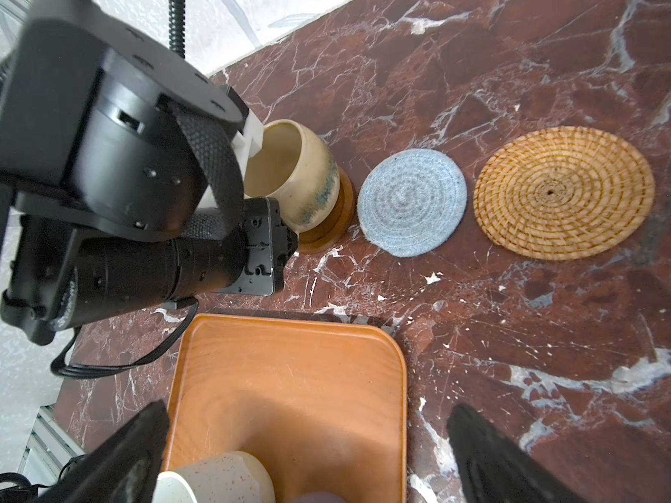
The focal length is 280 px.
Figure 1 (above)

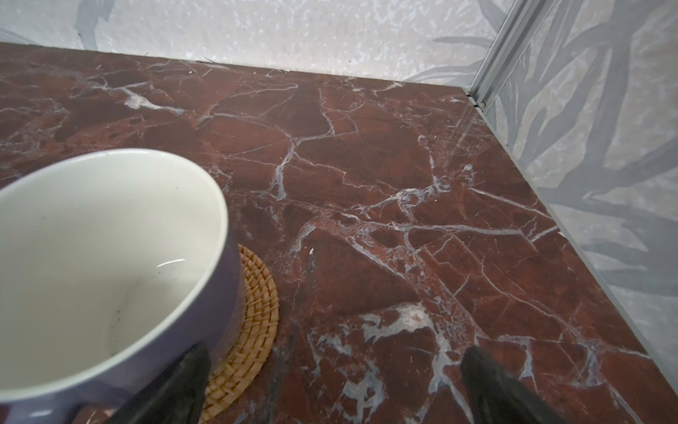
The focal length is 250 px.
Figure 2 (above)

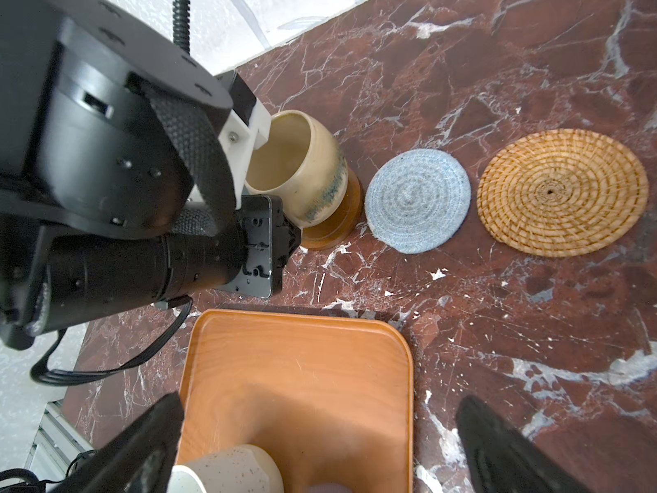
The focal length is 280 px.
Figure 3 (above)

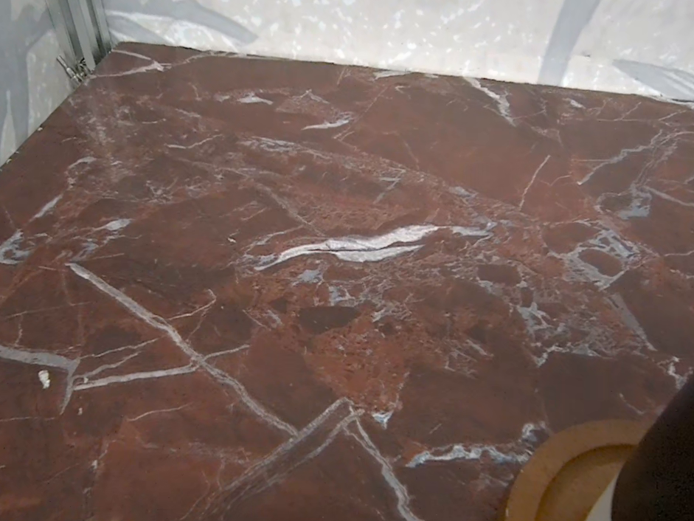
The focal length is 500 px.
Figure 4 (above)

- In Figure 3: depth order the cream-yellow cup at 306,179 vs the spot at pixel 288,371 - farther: The spot at pixel 288,371
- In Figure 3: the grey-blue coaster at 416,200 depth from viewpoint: 29 cm
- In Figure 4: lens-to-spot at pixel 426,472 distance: 18 cm
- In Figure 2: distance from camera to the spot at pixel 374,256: 21 cm
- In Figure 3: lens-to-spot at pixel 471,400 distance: 9 cm
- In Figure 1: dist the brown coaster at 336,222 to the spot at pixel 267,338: 15 cm
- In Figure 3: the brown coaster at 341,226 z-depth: 32 cm
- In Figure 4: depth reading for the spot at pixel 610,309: 24 cm
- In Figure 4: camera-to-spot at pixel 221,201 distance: 28 cm
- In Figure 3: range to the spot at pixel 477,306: 24 cm
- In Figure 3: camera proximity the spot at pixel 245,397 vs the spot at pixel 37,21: The spot at pixel 37,21
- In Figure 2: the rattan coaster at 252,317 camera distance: 16 cm
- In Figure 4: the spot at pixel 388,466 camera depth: 18 cm
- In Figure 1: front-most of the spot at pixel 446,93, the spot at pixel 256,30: The spot at pixel 446,93
